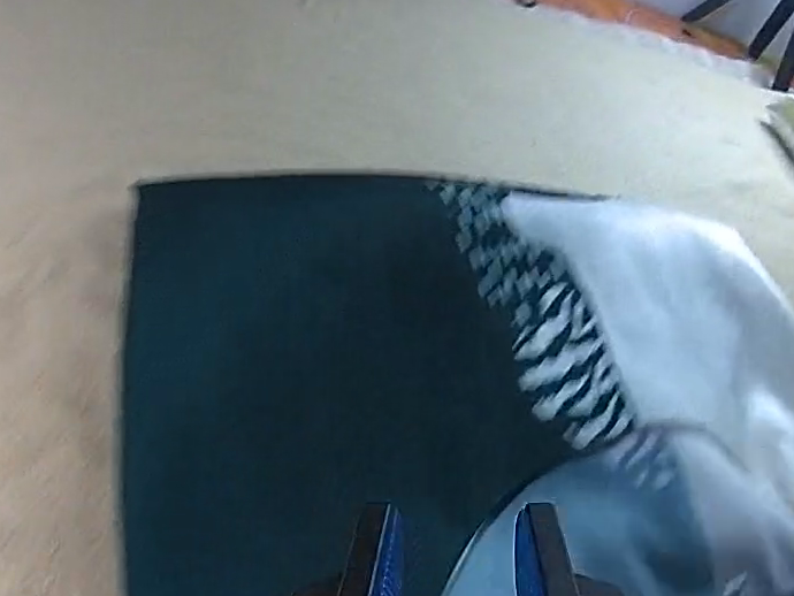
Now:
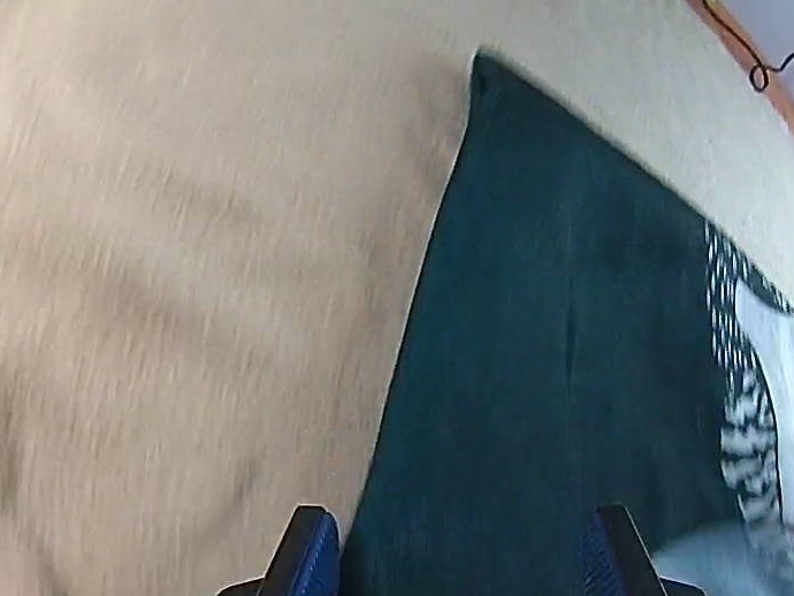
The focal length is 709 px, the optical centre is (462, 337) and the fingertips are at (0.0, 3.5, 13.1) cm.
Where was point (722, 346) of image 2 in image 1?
[495, 286]
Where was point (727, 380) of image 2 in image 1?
[516, 314]
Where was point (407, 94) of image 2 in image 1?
[83, 257]
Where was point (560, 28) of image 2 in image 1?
[237, 96]
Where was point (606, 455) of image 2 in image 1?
[373, 466]
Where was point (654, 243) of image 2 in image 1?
[373, 232]
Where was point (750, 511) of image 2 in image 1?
[585, 435]
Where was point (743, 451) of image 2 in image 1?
[558, 377]
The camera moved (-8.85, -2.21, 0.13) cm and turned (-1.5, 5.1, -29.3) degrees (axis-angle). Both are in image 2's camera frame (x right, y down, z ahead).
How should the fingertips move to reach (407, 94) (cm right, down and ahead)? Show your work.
Match in image 1: (83, 257)
Lens distortion: too large to triangulate
Depth by eye ≈ 18.0 cm
Right of the camera ≈ -1.5 cm
Down from the camera ≈ -6.4 cm
From the fingertips = (right, down, depth) - fingertips = (-1.5, -6.4, 18.0) - (0.0, 3.5, 13.1) = (-1.5, -9.9, 4.9) cm
Between the fingers? no
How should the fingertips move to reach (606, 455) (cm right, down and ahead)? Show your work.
Match in image 1: (373, 466)
Lens distortion: small
With the camera's turn undone = (373, 466) rotated by (1.5, -5.1, 29.3) degrees = (263, 373)
Shift in x = 263 - 606 = -343 px
Pixels from centre = 263 - 462 = -199 px
Depth = (focal length · move right - pixels from centre · move ahead) / shift = (709 · (-8.85) - (-199) · 0.13) / (-343) = (-6274.65 - (-25.87)) / (-343) = -6248.78 / (-343) = 18.2 cm
Right of the camera = (x - centre x) · depth / focal length = (606 - 462) · 18.2 / 709 = 3.7 cm
Down from the camera = (y - centre y) · depth / focal length = (455 - 337) · 18.2 / 709 = 3.0 cm
From the fingertips = (right, down, depth) - fingertips = (3.7, 3.0, 18.2) - (0.0, 3.5, 13.1) = (3.7, -0.5, 5.1) cm
Between the fingers? no
